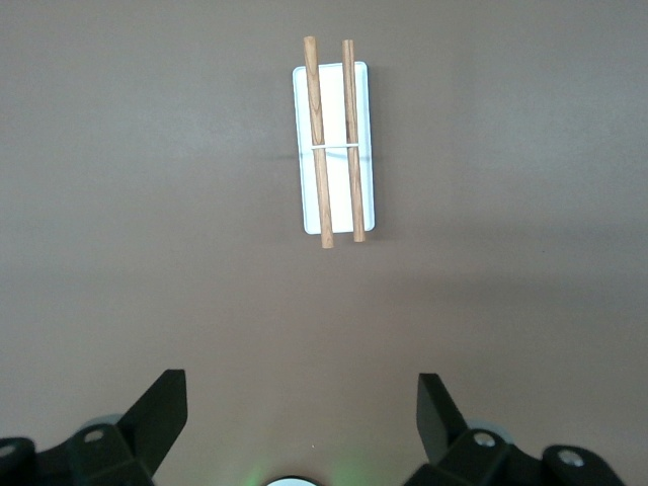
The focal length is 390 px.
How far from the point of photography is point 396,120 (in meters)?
0.568

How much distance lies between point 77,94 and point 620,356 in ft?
3.056

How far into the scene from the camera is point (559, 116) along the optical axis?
1.821 ft

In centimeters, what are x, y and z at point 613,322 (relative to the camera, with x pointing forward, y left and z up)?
(60.7, -44.7, -11.7)

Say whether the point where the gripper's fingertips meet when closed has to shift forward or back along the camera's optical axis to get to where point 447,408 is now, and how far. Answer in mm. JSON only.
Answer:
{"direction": "back", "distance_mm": 42}

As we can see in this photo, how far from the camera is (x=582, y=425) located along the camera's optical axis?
64.1 centimetres

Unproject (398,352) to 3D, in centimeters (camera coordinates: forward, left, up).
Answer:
(63.5, -11.5, -17.1)

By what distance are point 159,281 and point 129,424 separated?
0.559 m

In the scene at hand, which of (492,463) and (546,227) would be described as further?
(546,227)

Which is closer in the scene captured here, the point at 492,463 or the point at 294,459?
the point at 492,463

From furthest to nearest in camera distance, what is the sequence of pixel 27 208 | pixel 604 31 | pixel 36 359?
pixel 36 359, pixel 27 208, pixel 604 31

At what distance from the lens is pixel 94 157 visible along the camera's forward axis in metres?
0.600

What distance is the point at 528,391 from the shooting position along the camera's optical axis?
2.085 ft

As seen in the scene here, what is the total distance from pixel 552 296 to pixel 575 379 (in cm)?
14.9

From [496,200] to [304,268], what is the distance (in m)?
0.308

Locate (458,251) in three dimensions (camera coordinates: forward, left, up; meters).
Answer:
(0.599, -0.200, -0.006)

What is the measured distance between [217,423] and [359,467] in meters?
0.259

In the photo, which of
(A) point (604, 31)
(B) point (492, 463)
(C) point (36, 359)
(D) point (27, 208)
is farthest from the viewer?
(C) point (36, 359)

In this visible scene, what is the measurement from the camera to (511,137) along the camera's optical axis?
22.19 inches

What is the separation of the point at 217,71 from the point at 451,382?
604 mm

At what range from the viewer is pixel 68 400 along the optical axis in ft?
2.231

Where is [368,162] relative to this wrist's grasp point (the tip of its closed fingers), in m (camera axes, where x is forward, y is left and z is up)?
(0.413, -0.070, 0.187)

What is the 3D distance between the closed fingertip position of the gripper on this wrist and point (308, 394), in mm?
526

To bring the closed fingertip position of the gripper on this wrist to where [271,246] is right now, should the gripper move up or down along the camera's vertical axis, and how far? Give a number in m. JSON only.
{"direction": "up", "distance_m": 0.064}

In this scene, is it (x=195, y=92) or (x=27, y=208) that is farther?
(x=27, y=208)

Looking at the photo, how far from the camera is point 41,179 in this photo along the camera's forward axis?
610 millimetres

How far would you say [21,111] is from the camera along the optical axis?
0.591 meters
